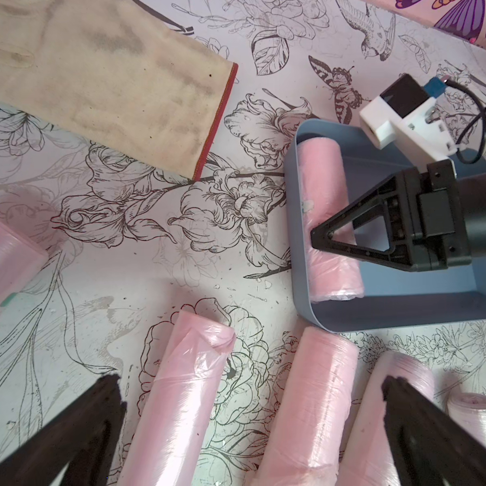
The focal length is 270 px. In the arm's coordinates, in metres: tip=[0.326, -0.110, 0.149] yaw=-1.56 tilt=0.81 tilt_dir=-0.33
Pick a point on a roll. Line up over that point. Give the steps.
Roll: pixel (166, 446)
Where the gripper would land: (209, 360)
Error right in the image ≈ -0.022 m
Error up in the image ≈ -0.047 m
Image right, in the arm's axes = (cos(yaw), sin(yaw)) = (cos(-1.56), sin(-1.56)) = (0.011, -1.000)
Image up, in the arm's axes = (-sin(yaw), cos(yaw)) = (1.000, 0.011)
Move = error right · image right + error up · image up = -0.022 · (0.011, -1.000) + (-0.047) · (1.000, 0.011) = (-0.047, 0.021) m
Target = tip + move = (0.326, -0.110) + (-0.047, 0.021) = (0.279, -0.089) m
Distance to move = √((-0.047)² + 0.021²) = 0.051 m
Lined up before moving (within 0.02 m)? 0.051 ≥ 0.02, so no
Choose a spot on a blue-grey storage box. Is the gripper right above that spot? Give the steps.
Blue-grey storage box: pixel (471, 292)
Where the gripper would land: (209, 360)
Error right in the image ≈ 0.322 m
Error up in the image ≈ 0.054 m
Image right, in the arm's axes = (cos(yaw), sin(yaw)) = (cos(-1.56), sin(-1.56)) = (0.011, -1.000)
Image up, in the arm's axes = (-sin(yaw), cos(yaw)) = (1.000, 0.011)
Move = error right · image right + error up · image up = 0.322 · (0.011, -1.000) + 0.054 · (1.000, 0.011) = (0.058, -0.321) m
Target = tip + move = (0.326, -0.110) + (0.058, -0.321) = (0.384, -0.431) m
Distance to move = √(0.058² + (-0.321)²) = 0.326 m
Lined up (within 0.02 m)? 0.326 ≥ 0.02, so no
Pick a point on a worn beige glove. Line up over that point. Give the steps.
Worn beige glove: pixel (85, 63)
Where the gripper would land: (209, 360)
Error right in the image ≈ -0.107 m
Error up in the image ≈ 0.214 m
Image right, in the arm's axes = (cos(yaw), sin(yaw)) = (cos(-1.56), sin(-1.56)) = (0.011, -1.000)
Image up, in the arm's axes = (-sin(yaw), cos(yaw)) = (1.000, 0.011)
Move = error right · image right + error up · image up = -0.107 · (0.011, -1.000) + 0.214 · (1.000, 0.011) = (0.213, 0.109) m
Target = tip + move = (0.326, -0.110) + (0.213, 0.109) = (0.539, -0.001) m
Distance to move = √(0.213² + 0.109²) = 0.239 m
Lined up before moving (within 0.02 m)? 0.239 ≥ 0.02, so no
